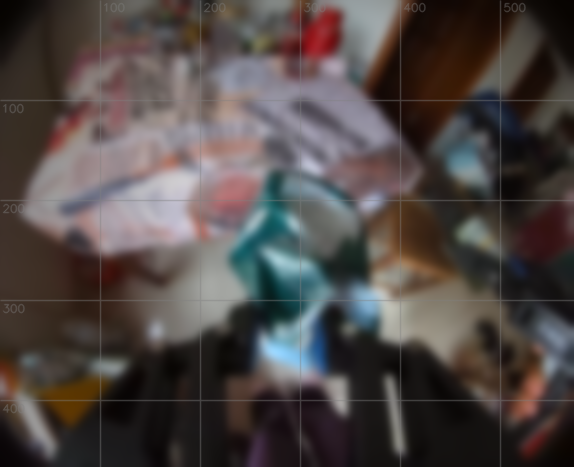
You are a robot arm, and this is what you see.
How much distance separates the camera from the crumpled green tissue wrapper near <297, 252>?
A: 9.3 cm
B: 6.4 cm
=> A: 9.3 cm
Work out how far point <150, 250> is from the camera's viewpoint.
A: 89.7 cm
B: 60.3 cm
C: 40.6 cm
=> A: 89.7 cm
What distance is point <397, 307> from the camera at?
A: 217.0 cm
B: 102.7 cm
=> B: 102.7 cm
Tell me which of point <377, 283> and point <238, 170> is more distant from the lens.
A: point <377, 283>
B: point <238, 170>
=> A: point <377, 283>
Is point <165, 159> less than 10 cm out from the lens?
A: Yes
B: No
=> B: No
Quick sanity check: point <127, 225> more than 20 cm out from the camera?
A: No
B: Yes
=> B: Yes
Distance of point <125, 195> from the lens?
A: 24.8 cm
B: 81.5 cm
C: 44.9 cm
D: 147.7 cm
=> A: 24.8 cm
